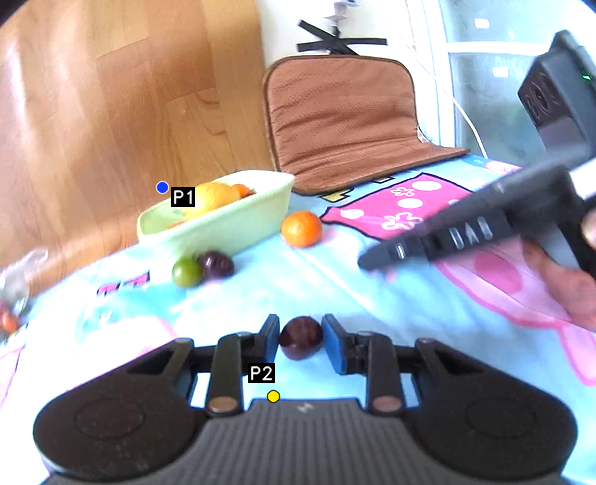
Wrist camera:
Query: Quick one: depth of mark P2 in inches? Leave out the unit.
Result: 5.4
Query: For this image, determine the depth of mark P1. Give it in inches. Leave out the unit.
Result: 16.4
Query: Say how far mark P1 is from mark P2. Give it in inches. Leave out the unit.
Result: 16.0
